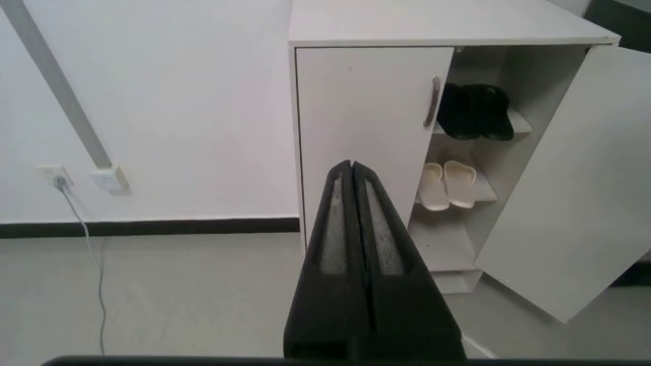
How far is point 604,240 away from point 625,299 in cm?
53.9

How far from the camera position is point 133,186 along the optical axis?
920 millimetres

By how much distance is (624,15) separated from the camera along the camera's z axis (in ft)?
1.947

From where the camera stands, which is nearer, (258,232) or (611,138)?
(611,138)

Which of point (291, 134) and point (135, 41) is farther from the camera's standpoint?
point (291, 134)

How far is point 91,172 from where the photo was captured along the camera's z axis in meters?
0.875

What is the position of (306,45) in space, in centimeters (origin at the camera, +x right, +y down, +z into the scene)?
(-2.4, -18.1, 42.8)

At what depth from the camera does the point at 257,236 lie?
1056 mm

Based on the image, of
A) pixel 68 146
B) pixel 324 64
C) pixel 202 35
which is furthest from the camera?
pixel 68 146

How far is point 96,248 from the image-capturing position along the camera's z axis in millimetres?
1012

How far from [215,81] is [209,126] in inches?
4.66

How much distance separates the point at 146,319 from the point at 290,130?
610 millimetres

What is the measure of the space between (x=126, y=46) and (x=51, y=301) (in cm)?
71.2

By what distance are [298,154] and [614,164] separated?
49.8 cm

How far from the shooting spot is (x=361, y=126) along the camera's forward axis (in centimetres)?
52.3

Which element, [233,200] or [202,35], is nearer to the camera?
[202,35]

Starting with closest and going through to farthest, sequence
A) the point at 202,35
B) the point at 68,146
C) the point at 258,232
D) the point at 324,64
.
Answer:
the point at 324,64
the point at 202,35
the point at 68,146
the point at 258,232

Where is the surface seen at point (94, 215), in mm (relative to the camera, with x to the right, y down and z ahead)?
(-682, 80, 989)

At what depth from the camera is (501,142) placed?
73.2 cm

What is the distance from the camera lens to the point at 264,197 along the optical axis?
0.974 m

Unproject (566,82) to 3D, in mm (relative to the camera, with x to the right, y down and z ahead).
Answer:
(379, -165, 528)

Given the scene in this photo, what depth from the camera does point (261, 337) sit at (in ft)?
2.756

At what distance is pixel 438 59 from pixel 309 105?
18.8 cm
